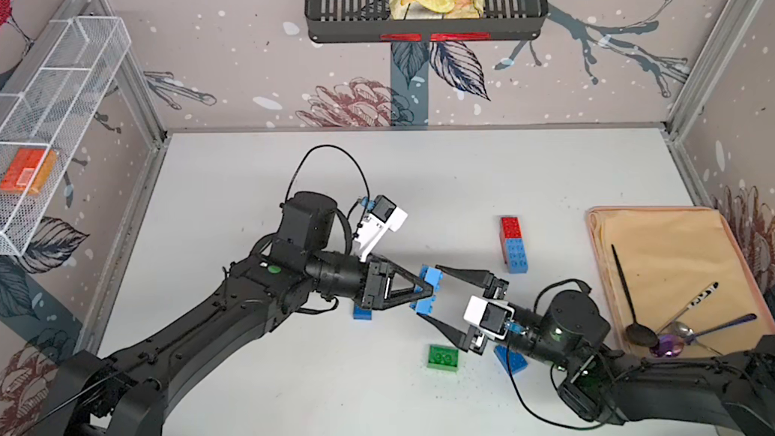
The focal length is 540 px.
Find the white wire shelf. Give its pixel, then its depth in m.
(28, 134), 0.799 m
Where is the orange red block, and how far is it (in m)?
(27, 172), 0.725 m
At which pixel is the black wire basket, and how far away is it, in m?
(346, 1), 0.963 m
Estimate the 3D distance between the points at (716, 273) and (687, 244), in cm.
6.8
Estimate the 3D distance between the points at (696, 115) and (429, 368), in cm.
82.5
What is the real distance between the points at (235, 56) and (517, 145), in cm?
63.6
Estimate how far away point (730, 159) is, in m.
1.10
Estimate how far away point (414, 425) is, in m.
0.84
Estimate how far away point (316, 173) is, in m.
0.66
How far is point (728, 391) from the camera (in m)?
0.48
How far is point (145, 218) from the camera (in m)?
1.09
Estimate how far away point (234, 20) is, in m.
1.08
